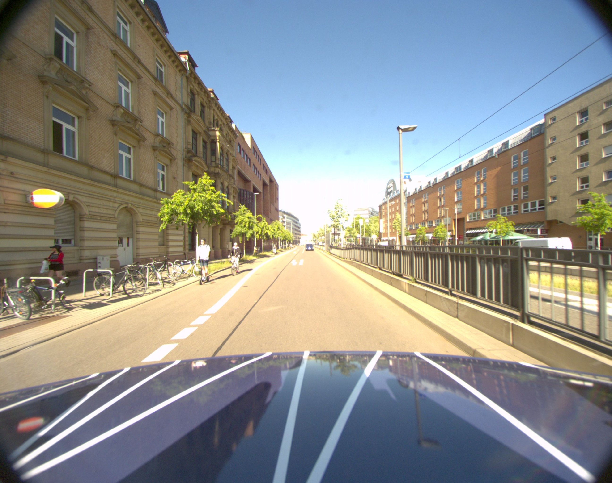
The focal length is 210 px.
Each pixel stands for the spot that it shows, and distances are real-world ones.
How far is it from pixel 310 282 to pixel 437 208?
198ft

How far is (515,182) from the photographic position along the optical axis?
37437 millimetres

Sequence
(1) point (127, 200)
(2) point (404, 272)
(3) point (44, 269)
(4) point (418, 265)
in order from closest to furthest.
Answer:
1. (4) point (418, 265)
2. (2) point (404, 272)
3. (3) point (44, 269)
4. (1) point (127, 200)

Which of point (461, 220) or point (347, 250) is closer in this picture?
point (347, 250)

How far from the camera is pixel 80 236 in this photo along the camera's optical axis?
9810mm

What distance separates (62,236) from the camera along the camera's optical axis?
30.6 ft

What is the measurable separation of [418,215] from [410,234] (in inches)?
348

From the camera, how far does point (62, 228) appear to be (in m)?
9.33

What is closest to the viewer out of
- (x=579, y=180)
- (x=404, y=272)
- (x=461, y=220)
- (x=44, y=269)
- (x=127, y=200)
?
(x=404, y=272)

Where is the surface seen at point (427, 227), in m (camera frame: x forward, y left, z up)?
(54.68, -30.57, 4.04)

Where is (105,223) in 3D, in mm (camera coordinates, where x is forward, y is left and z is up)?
(10811, 10159, 1016)

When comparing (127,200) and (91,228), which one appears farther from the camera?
(127,200)

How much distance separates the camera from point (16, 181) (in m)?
7.57

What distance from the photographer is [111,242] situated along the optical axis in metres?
11.1

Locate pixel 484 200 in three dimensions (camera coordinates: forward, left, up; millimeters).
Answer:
(42218, -34830, 8528)

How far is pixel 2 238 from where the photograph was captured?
7219 millimetres

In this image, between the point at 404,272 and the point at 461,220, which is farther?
the point at 461,220

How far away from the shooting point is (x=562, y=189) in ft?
93.3

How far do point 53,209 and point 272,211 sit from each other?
5149 centimetres

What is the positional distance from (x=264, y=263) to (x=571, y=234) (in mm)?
40125

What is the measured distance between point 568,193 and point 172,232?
45.8 metres

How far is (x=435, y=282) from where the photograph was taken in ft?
15.0

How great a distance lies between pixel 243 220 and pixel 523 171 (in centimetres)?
4401
